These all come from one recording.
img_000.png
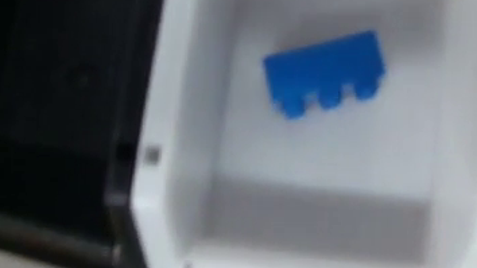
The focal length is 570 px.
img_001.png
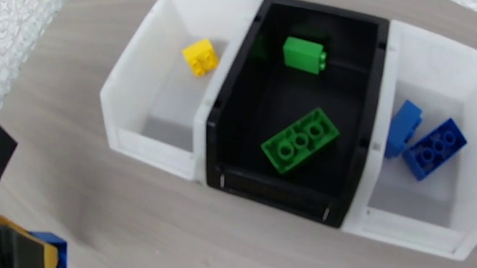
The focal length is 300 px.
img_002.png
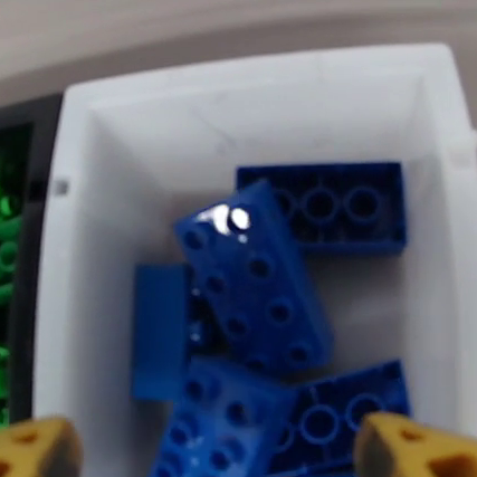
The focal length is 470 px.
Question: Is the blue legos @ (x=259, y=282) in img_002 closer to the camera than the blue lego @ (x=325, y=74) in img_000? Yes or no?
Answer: Yes

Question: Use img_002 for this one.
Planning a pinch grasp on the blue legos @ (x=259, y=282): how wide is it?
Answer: 3.5 cm

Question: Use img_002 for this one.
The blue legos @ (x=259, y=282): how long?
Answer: 6.2 cm

